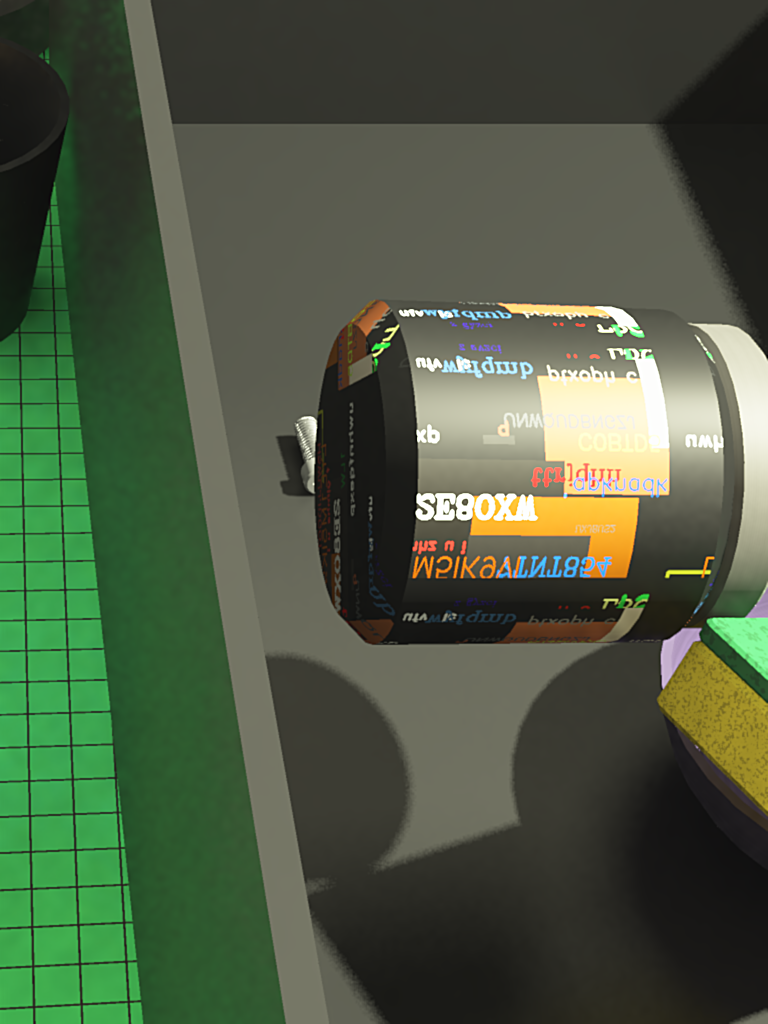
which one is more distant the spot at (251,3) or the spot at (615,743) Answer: the spot at (251,3)
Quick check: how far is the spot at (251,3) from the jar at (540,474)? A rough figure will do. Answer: around 376 mm
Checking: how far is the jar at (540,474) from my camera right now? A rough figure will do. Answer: around 476 mm
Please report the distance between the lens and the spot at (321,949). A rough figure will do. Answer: around 562 mm
